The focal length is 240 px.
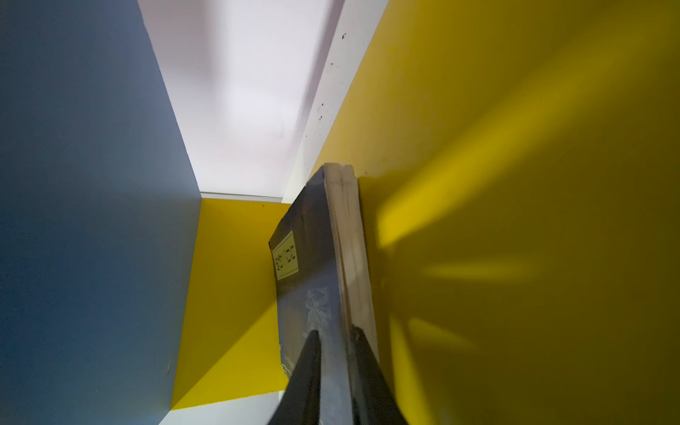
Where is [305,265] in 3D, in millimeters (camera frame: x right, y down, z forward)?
(-17, 34, 149)

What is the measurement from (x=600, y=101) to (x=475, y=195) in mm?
30

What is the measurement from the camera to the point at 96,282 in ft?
0.331

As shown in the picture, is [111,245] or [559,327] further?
[111,245]

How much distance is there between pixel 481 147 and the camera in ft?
0.221

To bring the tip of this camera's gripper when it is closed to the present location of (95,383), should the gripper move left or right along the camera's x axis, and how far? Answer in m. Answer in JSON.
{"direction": "left", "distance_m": 0.105}

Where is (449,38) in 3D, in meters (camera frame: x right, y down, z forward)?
(0.039, -0.052, 0.079)

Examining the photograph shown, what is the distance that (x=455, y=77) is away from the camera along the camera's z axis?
3.03 inches

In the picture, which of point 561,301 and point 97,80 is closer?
point 561,301

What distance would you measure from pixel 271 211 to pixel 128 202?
196 millimetres

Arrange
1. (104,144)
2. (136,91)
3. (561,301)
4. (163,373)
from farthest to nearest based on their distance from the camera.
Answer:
(163,373), (136,91), (104,144), (561,301)

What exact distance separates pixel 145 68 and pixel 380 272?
16.1 cm

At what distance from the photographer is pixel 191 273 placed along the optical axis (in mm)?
263

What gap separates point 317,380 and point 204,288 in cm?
23.7

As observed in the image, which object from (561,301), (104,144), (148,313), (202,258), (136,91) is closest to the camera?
(561,301)

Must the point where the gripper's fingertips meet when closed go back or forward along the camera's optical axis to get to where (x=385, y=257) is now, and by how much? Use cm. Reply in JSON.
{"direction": "forward", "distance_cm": 1.8}

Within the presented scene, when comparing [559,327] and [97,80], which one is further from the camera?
[97,80]

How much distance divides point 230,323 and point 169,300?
7.9 cm

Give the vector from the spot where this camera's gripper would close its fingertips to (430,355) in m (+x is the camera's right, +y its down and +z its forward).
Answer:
(0.034, -0.002, -0.011)

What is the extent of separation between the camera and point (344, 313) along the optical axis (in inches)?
3.88

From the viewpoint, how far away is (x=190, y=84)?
0.337 meters

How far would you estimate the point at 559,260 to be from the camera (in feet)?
0.163

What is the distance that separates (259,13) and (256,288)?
0.290 m

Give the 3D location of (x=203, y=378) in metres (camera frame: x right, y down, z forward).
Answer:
(-0.128, 0.158, 0.235)

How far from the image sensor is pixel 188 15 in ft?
0.861

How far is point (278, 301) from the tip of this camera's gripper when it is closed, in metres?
0.188

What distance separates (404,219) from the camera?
3.98 inches
